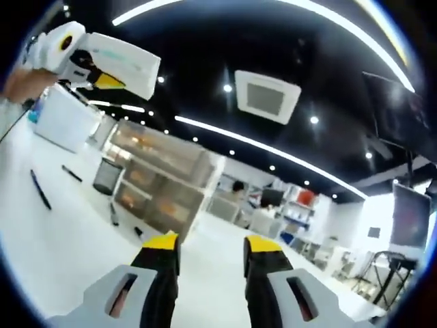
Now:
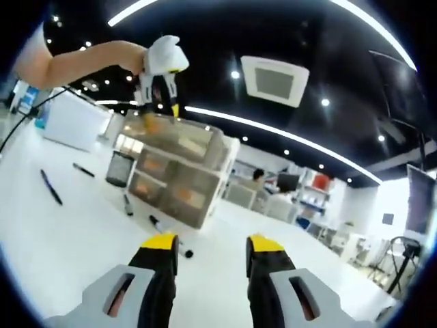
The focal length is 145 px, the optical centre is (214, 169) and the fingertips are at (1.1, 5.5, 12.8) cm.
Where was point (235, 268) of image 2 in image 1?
[222, 281]
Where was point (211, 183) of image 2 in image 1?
[196, 198]
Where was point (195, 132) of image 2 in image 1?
[183, 150]
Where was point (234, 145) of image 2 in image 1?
[220, 163]
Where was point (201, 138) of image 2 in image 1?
[188, 155]
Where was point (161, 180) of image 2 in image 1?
[147, 192]
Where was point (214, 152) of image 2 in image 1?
[200, 170]
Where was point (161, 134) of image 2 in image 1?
[149, 148]
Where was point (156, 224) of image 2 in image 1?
[141, 236]
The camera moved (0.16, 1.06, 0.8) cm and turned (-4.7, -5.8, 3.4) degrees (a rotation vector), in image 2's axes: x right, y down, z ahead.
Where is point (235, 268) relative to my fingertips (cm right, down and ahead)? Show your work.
Same point in image 1: (222, 281)
Lens distortion: too large to triangulate
Depth by eye: about 20.2 cm
Right of the camera: about 3.7 cm
Down from the camera: about 16.9 cm
Offset = (right, down, depth) - fingertips = (3.7, 16.9, 20.2) - (1.1, 5.5, 12.8) = (2.6, 11.4, 7.4) cm
If I closed now, would that point be between the fingertips? no
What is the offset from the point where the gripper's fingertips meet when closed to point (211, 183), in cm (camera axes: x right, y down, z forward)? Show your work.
Same point in image 1: (196, 198)
Lens distortion: small
Without the rotation = (196, 198) rotated by (4.7, 5.8, -3.4) degrees = (212, 186)
Shift in y = 186 - 183 = 3 px, too small to triangulate
Depth by eye: about 31.7 cm
Right of the camera = (x - centre x) * depth / focal length = (211 - 214) * 31.7 / 145 = -0.7 cm
Down from the camera = (y - centre y) * depth / focal length = (183 - 169) * 31.7 / 145 = 3.1 cm
Offset = (right, down, depth) - fingertips = (-0.7, 3.1, 31.7) - (1.1, 5.5, 12.8) = (-1.8, -2.4, 18.9) cm
If I closed now, would that point be between the fingertips? no
